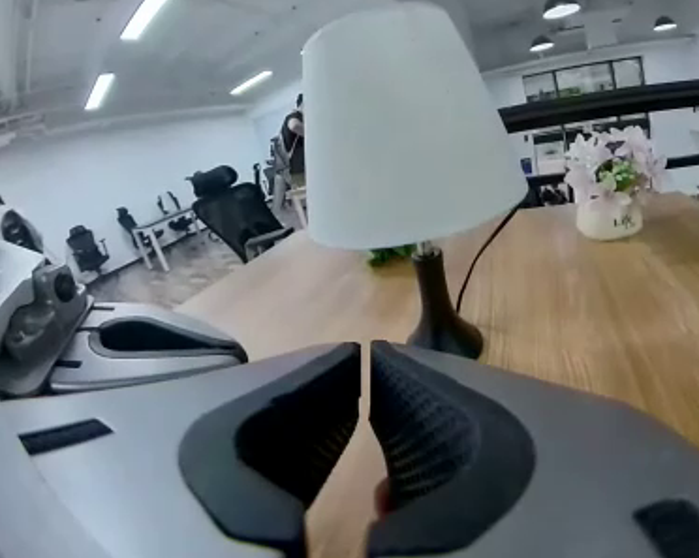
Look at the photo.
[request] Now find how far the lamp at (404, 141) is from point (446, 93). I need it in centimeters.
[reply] 4.9
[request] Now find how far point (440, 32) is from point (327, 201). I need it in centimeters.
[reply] 16.1
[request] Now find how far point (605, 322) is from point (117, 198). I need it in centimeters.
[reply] 715.5
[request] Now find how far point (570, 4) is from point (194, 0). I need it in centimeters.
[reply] 542.6
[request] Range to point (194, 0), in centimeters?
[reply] 260.6
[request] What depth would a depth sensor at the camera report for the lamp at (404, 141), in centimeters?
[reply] 17.5
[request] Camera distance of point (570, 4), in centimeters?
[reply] 196.8
